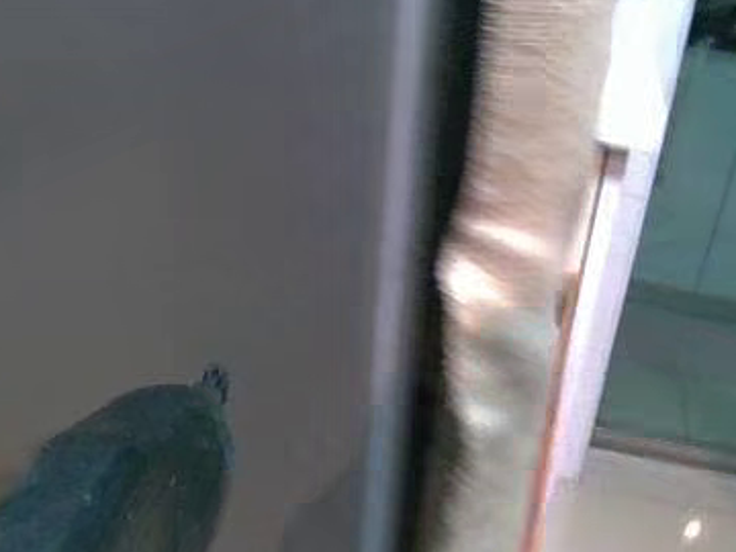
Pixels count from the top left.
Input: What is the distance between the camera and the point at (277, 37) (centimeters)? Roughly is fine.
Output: roughly 20 centimeters
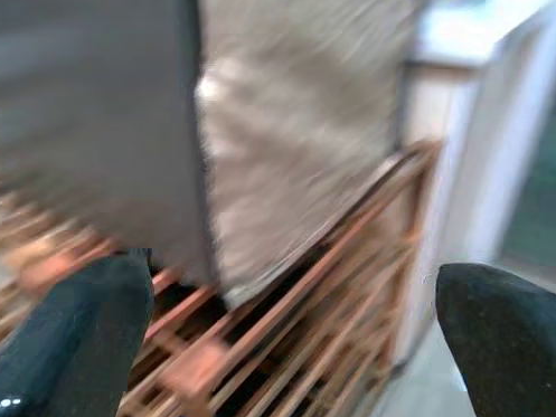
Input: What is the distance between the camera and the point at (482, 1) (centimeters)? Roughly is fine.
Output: roughly 98 centimeters
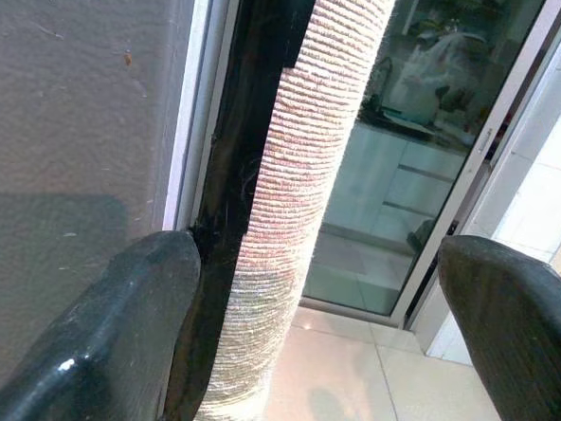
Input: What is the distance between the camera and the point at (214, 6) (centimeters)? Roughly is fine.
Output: roughly 8 centimeters
